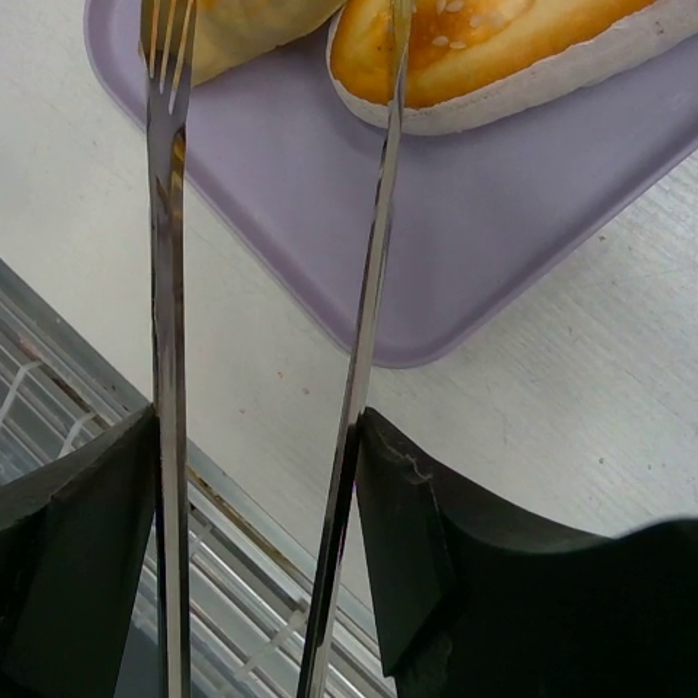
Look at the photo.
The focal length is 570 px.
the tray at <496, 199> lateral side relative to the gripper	right
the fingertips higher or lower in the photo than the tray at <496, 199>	lower
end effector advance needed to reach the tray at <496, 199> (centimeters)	10.0
